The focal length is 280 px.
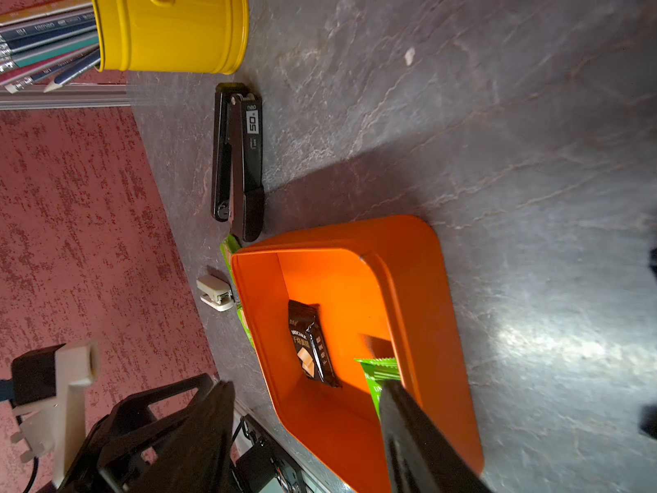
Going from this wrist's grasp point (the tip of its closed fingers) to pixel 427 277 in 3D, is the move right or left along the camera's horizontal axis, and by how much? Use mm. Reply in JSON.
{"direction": "right", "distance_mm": 63}

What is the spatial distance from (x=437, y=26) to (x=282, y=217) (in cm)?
19.3

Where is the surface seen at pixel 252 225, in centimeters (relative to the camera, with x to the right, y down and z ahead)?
(-8.7, -2.3, 30.6)

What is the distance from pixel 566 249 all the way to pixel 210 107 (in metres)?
0.357

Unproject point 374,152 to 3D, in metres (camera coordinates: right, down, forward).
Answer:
(0.030, -0.059, 0.187)

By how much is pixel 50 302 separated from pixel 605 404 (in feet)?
2.721

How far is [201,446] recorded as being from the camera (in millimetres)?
73

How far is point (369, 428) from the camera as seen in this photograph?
26.9 cm

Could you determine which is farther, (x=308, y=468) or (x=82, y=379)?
(x=308, y=468)

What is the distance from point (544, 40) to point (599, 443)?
176 mm

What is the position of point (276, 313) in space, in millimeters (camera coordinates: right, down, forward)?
(-60, 70, 306)

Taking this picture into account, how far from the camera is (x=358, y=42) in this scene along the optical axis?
0.561 ft

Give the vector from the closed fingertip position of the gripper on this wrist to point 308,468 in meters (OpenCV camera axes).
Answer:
(-0.026, 0.278, 0.345)

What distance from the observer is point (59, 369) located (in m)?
0.188

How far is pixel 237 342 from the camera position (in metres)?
0.515

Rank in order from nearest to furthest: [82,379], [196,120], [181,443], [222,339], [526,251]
[181,443] < [526,251] < [82,379] < [196,120] < [222,339]

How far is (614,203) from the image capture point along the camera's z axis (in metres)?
0.120

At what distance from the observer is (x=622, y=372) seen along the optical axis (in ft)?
0.443

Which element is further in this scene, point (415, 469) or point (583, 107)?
point (583, 107)

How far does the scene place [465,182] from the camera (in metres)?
0.155

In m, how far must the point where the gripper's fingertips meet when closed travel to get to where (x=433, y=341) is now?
0.094

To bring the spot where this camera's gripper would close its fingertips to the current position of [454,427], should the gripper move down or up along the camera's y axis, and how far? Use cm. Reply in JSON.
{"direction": "down", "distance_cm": 5.2}

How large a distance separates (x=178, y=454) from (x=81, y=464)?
0.709ft

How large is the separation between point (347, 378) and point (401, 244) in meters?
0.182

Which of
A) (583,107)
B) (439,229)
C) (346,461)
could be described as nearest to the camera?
(583,107)

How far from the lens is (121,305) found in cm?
62.5

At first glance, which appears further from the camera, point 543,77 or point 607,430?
point 607,430
